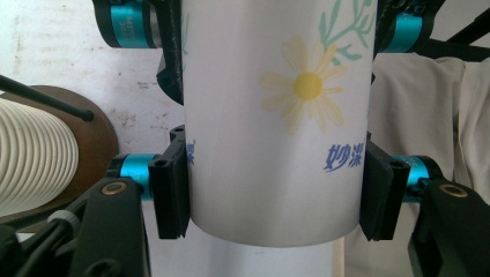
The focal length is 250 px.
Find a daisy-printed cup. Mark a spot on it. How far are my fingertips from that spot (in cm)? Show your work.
Where the fingertips would meet: at (266, 154), depth ≈ 11.4 cm
Daisy-printed cup: at (277, 133), depth ≈ 5.4 cm
Forward = object depth − fingertip depth = 5.4 − 11.4 = -6.0 cm
Right of the fingertips ≈ -0.3 cm
Down from the fingertips ≈ -0.9 cm
Total distance = √(forward² + right² + down²) = √((-6.0)² + (-0.3)² + (-0.9)²) = 6.1 cm
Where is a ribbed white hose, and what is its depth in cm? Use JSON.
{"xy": [35, 158], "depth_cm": 14.0}
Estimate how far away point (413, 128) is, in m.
0.354
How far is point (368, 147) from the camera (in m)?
0.077
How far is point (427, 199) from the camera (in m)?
0.060
